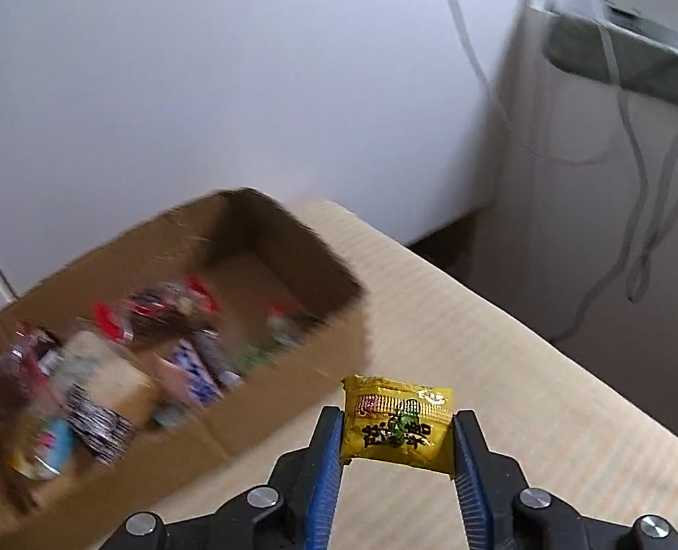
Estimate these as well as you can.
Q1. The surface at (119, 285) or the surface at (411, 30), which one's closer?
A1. The surface at (119, 285)

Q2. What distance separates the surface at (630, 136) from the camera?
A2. Approx. 37.4 cm

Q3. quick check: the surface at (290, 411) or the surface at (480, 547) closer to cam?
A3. The surface at (480, 547)

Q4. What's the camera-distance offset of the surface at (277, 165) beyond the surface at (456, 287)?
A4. Approx. 8.0 cm

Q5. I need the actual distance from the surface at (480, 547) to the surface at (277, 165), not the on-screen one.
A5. Approx. 35.1 cm

